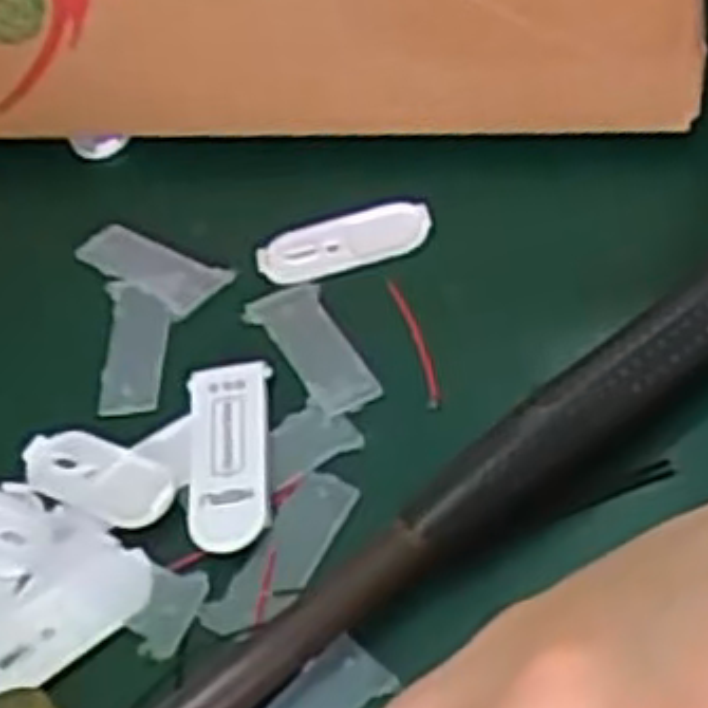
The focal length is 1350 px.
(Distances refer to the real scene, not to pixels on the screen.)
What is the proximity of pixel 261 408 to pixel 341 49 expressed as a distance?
102mm

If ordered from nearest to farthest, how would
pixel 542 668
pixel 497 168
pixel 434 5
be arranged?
pixel 542 668 → pixel 434 5 → pixel 497 168

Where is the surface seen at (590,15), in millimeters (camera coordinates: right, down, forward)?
(63, -90, 354)

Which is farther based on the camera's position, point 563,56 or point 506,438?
point 563,56

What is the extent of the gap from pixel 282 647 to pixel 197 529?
0.047 m

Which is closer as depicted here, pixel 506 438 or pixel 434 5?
pixel 506 438

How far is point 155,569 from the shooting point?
13.36 inches

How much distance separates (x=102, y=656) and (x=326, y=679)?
0.185 feet

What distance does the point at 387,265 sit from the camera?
1.277ft

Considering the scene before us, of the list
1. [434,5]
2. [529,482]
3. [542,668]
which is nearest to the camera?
[542,668]

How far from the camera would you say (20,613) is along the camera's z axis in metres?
0.340

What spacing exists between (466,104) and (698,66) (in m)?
0.067

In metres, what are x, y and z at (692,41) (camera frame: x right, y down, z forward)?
(0.091, -0.085, 0.359)

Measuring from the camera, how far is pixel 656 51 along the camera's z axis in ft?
1.185

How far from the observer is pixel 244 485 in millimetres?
343

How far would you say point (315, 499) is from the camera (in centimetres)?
34.4

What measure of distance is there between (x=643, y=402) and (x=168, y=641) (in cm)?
12.9

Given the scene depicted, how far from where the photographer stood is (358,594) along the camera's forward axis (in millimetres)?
311

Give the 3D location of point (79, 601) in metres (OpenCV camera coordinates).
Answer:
(-0.067, 0.061, 0.337)

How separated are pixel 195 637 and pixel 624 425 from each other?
116 millimetres

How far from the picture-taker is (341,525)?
0.337m

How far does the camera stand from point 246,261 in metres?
0.401

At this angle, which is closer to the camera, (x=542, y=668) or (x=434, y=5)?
(x=542, y=668)
